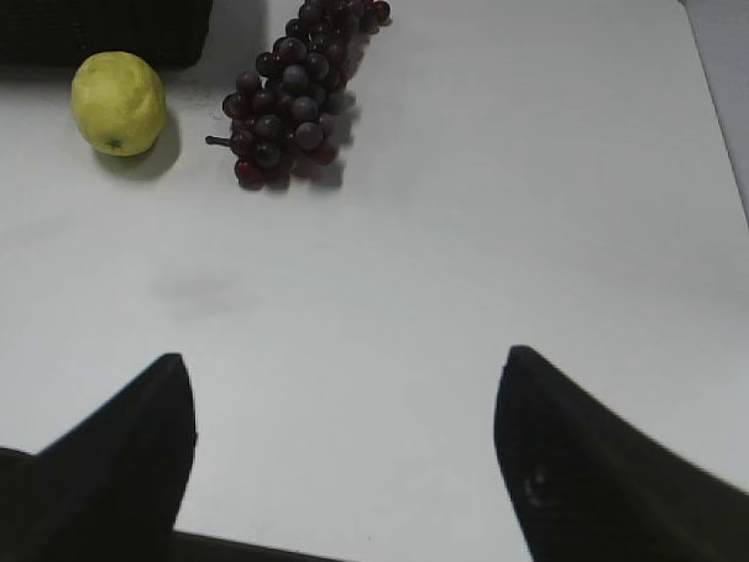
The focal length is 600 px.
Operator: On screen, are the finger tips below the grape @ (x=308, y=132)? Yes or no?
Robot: yes
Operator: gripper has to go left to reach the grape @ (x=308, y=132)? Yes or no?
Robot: yes
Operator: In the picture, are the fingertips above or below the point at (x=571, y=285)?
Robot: below
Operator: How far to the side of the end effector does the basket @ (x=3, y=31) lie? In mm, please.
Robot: left: 226 mm
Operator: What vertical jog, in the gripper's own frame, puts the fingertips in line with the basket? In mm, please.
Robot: up: 52 mm
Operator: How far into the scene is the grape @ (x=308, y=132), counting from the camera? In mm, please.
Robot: about 370 mm
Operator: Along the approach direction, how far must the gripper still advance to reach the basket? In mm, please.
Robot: about 347 mm
